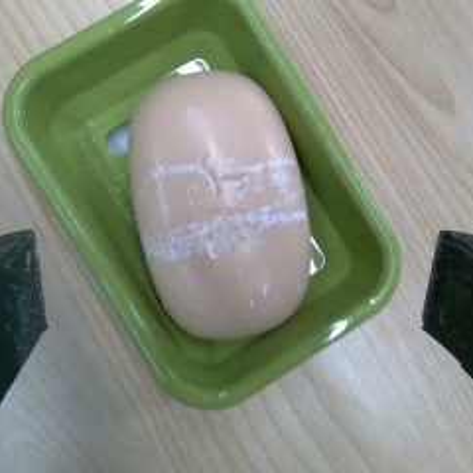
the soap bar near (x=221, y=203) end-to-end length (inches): 3.5
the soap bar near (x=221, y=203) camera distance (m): 0.132
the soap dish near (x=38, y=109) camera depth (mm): 141
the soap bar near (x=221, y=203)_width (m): 0.055
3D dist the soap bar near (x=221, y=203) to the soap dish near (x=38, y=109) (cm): 6.9
